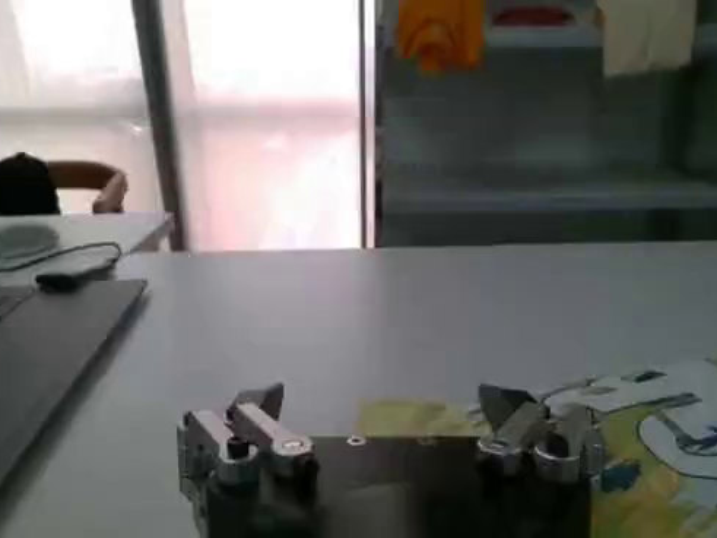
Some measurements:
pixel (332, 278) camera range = 0.519 m.
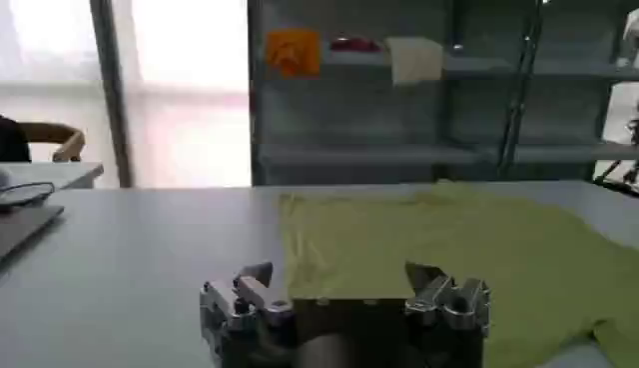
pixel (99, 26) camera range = 1.503 m.
